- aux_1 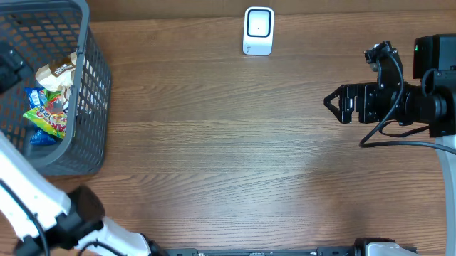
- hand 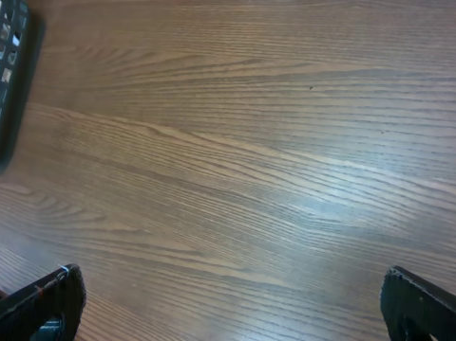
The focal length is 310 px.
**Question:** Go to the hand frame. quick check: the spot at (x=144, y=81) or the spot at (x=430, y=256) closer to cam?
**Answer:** The spot at (x=430, y=256).

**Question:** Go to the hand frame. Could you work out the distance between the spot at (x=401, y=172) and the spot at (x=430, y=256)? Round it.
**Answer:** About 0.09 metres.

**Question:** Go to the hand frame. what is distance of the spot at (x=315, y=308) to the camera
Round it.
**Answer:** About 0.36 metres.

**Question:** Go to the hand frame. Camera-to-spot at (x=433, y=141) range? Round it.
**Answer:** About 0.34 metres.

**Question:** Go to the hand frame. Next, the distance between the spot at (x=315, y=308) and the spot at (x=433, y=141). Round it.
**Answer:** About 0.23 metres.

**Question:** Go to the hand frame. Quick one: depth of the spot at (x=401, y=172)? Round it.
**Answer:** About 0.35 metres.

